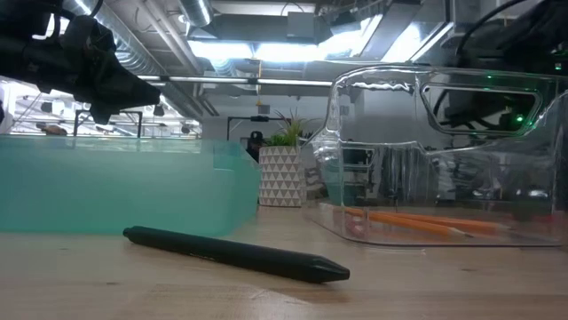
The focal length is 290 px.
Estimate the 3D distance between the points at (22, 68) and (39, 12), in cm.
7.8
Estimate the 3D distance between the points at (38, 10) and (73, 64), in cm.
11.7
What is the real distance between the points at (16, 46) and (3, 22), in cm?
4.7
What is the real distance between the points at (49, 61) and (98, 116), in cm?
9.6
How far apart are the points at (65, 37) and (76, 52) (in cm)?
1.9
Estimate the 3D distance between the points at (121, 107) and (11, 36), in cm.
14.0
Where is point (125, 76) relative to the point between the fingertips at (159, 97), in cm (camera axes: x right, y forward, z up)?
-3.4, -3.0, 2.3
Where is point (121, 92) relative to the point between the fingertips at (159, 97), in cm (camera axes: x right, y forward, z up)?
-3.5, -3.9, -0.2
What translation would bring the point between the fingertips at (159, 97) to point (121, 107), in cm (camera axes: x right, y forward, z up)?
-5.3, -0.7, -1.6
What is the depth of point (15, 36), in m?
0.358
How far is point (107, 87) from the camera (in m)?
0.374
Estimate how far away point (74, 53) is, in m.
0.315
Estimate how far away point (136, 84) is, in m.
0.401
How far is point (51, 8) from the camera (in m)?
0.385
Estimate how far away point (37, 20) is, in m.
0.370
